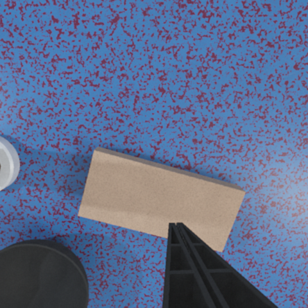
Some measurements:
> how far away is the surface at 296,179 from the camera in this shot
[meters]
It's about 0.359m away.
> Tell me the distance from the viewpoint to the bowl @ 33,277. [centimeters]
35.4cm or so.
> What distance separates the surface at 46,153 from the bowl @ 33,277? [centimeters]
Just about 21.7cm.
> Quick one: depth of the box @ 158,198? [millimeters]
Close to 313mm.
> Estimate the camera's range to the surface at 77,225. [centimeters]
Its depth is about 34.6cm.
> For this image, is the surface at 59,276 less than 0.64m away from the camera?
yes
